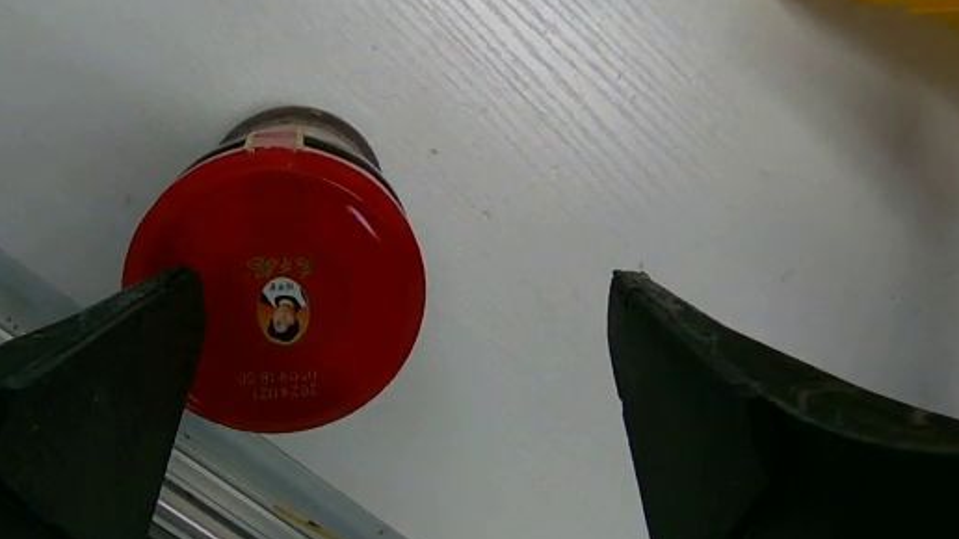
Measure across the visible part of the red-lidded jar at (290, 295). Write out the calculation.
Real size ≈ 6.6 cm
Edge pixels: (215, 151), (351, 412)
Apparent size = √((351 - 215)² + (412 - 151)²) = 294 px
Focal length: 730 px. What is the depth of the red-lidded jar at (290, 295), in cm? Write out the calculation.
Distance from the camera = focal length × real size / apparent size = 730 × 6.6 / 294 = 16.4 cm
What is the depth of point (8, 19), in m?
0.261
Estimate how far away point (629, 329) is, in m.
0.133
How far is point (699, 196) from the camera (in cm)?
31.4
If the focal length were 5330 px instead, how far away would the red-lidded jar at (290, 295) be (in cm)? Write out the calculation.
Distance from the camera = focal length × real size / apparent size = 5330 × 6.6 / 294 = 119.7 cm
